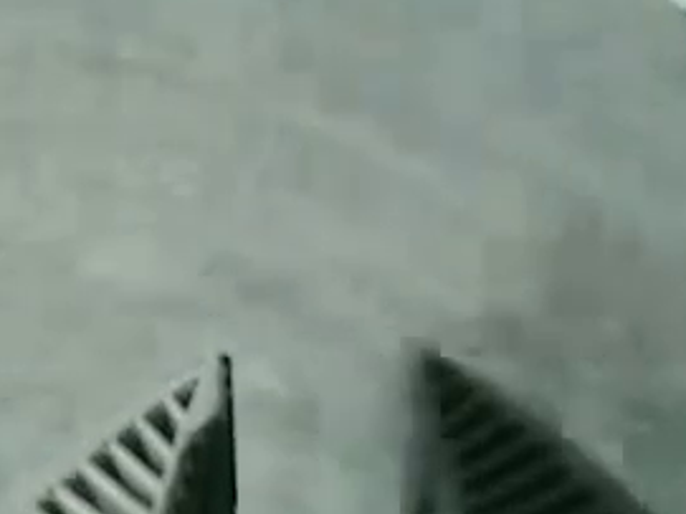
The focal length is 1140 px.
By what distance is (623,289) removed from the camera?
0.221 meters

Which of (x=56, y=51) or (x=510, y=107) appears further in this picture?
(x=56, y=51)

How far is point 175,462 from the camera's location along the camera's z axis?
111 millimetres

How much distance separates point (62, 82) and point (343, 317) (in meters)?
0.093

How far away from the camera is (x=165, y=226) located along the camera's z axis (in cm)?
24.3

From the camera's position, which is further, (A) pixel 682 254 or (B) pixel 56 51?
(B) pixel 56 51

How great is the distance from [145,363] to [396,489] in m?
0.057

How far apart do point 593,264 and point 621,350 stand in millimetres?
18

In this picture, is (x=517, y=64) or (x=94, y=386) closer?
(x=94, y=386)

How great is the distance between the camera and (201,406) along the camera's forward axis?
120mm

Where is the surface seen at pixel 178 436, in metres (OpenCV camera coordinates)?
(-0.017, 0.018, 0.117)

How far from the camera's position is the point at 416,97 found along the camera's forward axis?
0.814 feet

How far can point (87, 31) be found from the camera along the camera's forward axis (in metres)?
0.271

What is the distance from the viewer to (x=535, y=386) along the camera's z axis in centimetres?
21.4

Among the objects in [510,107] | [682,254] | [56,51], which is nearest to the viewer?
[682,254]

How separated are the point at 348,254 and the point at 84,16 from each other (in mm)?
95

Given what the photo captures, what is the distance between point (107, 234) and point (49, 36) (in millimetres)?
59

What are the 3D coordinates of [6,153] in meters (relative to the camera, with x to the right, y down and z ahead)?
(-0.076, -0.024, 0.258)

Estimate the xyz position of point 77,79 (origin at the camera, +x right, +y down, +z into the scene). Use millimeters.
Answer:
(-62, -41, 265)

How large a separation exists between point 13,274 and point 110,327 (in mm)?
26

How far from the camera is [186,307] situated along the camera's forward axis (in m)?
0.233

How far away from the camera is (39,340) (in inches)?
9.25

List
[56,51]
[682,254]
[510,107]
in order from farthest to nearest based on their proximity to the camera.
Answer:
[56,51] → [510,107] → [682,254]
